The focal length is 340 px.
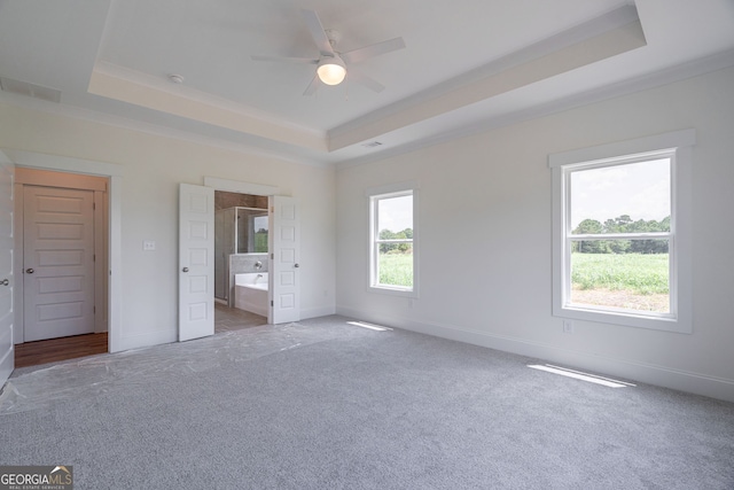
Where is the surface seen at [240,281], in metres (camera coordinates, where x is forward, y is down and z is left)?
(7.17, 0.77, 2.65)

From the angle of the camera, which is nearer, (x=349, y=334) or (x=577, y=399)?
(x=577, y=399)

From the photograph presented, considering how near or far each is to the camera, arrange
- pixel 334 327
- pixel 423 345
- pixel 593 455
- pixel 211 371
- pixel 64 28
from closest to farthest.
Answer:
1. pixel 593 455
2. pixel 64 28
3. pixel 211 371
4. pixel 423 345
5. pixel 334 327

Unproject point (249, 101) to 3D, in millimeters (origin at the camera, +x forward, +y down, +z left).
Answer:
(4105, -1720, 1411)

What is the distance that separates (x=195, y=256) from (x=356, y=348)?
242 cm

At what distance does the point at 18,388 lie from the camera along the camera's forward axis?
2.88 m

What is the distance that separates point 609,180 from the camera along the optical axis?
3.36 metres

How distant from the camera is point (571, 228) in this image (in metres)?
3.57

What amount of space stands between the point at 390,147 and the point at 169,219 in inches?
124

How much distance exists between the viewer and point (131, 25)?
272cm

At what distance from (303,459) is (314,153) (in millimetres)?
4333

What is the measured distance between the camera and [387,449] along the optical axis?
205 cm

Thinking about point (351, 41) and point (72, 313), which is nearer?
point (351, 41)

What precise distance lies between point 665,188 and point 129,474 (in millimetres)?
4451

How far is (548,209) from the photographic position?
143 inches

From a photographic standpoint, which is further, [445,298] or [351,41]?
[445,298]

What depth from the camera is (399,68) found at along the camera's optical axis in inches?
132

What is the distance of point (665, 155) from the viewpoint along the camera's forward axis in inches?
119

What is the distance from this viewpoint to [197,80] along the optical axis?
359 centimetres

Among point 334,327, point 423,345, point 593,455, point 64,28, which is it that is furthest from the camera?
point 334,327

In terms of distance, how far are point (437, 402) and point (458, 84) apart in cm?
308

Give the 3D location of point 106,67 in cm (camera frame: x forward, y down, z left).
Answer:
(328, -171, 250)

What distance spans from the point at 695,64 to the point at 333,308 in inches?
211
